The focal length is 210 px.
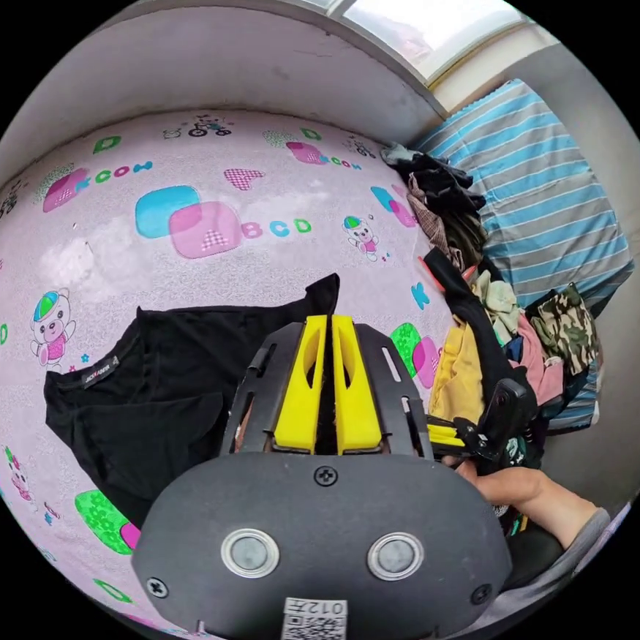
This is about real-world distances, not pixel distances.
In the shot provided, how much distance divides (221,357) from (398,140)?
61.62 inches

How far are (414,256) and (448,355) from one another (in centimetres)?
36.4

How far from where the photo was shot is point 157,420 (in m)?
0.221

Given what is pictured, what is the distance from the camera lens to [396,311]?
53.4cm

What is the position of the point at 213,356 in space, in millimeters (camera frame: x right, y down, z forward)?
(-164, 56, 292)

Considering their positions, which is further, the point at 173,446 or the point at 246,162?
the point at 246,162

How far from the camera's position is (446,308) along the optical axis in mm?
691

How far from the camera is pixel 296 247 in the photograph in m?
0.435

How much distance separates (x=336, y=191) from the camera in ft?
1.894

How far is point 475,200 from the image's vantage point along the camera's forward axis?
678 mm

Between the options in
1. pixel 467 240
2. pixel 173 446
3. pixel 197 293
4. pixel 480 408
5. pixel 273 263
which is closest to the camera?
pixel 173 446

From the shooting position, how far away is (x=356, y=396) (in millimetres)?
76

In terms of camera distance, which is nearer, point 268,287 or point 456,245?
point 268,287

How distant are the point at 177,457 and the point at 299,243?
1.527 feet

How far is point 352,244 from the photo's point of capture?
0.527m

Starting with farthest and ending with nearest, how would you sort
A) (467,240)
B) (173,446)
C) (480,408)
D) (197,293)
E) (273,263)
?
(467,240) → (480,408) → (273,263) → (197,293) → (173,446)

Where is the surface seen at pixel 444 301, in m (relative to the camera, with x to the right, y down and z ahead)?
(0.472, -0.069, 0.698)

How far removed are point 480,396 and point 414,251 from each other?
558mm

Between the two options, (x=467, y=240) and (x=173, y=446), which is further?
(x=467, y=240)

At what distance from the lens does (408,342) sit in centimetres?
52.4

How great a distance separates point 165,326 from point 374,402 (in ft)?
1.051

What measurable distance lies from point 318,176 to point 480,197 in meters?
0.757

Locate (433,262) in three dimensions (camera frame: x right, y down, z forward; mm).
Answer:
(425, -216, 688)
